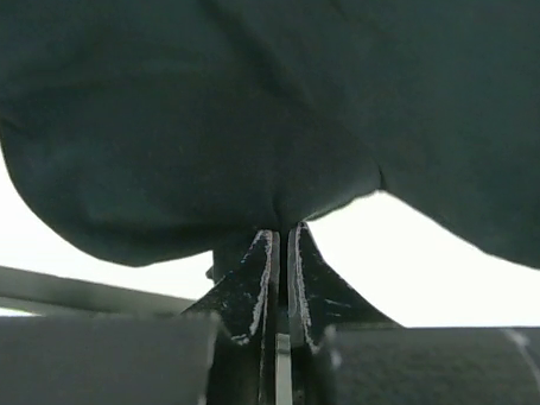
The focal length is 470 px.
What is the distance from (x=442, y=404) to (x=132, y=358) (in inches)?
0.84

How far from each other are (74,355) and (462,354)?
0.027 meters

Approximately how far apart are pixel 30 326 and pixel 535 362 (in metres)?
0.037

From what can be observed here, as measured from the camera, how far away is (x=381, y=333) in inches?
1.34

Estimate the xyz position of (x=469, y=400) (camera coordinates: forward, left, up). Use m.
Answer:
(0.031, -0.013, -0.013)

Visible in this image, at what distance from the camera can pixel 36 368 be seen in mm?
34

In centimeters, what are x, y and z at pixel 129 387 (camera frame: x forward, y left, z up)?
(3.2, 0.9, -1.3)

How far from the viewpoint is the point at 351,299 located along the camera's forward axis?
0.293ft

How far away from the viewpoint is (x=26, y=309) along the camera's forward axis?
35.1 centimetres

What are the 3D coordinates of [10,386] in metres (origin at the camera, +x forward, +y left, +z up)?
(0.033, 0.018, -0.013)

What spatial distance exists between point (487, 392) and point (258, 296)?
6.3 cm

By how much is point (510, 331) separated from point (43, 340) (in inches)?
1.33

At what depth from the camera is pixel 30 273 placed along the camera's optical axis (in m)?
0.352

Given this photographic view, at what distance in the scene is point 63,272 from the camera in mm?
356

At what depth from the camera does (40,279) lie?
1.162 feet

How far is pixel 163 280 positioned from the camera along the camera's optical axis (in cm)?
37.0

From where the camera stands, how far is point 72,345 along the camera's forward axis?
0.035 meters
